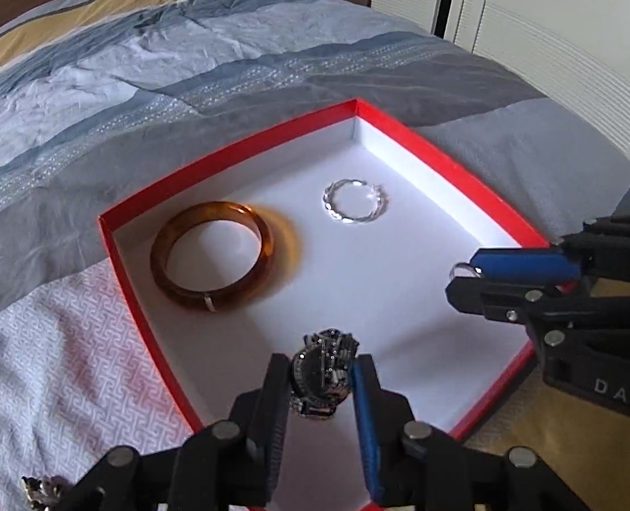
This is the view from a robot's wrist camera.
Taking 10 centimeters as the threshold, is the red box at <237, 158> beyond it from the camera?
Yes
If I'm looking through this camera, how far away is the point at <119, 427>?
14.5 centimeters
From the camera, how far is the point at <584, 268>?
12.2 centimeters
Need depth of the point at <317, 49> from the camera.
44.9 centimeters
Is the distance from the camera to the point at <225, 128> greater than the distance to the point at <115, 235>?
Yes
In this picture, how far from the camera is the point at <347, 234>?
22.2 centimeters
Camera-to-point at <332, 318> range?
18.8 centimeters
